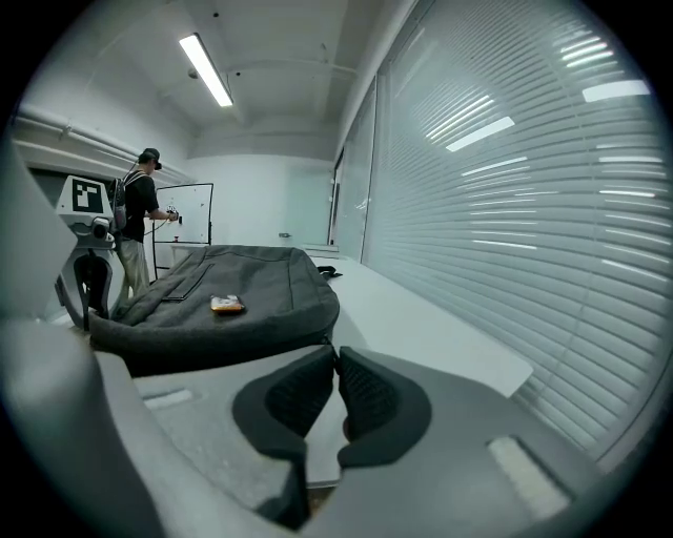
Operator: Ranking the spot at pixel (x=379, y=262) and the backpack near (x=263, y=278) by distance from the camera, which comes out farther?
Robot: The spot at pixel (x=379, y=262)
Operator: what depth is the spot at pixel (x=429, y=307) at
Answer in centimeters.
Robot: 34.8 centimeters
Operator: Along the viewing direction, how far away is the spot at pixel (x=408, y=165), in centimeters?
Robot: 54.0 centimeters
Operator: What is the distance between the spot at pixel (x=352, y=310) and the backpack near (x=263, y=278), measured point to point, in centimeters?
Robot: 19.1 centimeters
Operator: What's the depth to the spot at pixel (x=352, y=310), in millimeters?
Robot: 302 millimeters
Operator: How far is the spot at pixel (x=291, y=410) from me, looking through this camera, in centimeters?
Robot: 5.8 centimeters
